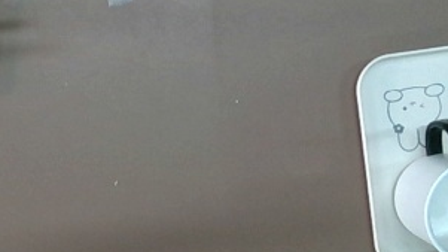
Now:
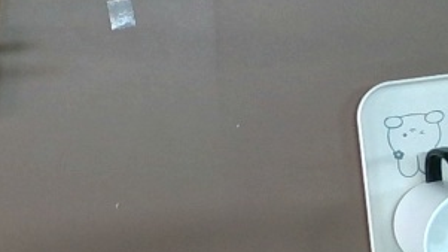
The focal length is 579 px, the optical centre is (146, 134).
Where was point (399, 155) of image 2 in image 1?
[399, 129]
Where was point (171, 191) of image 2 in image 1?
[170, 168]
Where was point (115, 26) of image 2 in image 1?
[112, 2]
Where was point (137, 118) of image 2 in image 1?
[135, 95]
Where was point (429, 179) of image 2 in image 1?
[429, 152]
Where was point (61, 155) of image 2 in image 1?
[59, 133]
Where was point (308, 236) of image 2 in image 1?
[309, 211]
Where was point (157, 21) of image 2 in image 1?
out of view
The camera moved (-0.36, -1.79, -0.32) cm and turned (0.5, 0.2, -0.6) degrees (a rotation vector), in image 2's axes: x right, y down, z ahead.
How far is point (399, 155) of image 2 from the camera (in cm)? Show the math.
In image 1: (399, 129)
Lens distortion: small
With the camera's turn undone = (399, 129) rotated by (-0.5, -0.2, 0.6) degrees = (397, 137)
Disparity in y = 137 - 155 = -18 px
Pixels from centre = 137 - 134 = 3 px
Depth = (focal length · move down - pixels from centre · move ahead) / disparity = (579 · (-1.79) - 3 · (-0.32)) / (-18) = (-1036.41 - (-0.96)) / (-18) = -1035.45 / (-18) = 57.5 cm
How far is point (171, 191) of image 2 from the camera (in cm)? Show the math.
In image 1: (170, 168)
Lens distortion: small
With the camera's turn undone = (170, 168) rotated by (-0.5, -0.2, 0.6) degrees = (168, 173)
Disparity in y = 173 - 191 = -18 px
Pixels from centre = 173 - 134 = 39 px
Depth = (focal length · move down - pixels from centre · move ahead) / disparity = (579 · (-1.79) - 39 · (-0.32)) / (-18) = (-1036.41 - (-12.48)) / (-18) = -1023.93 / (-18) = 56.9 cm
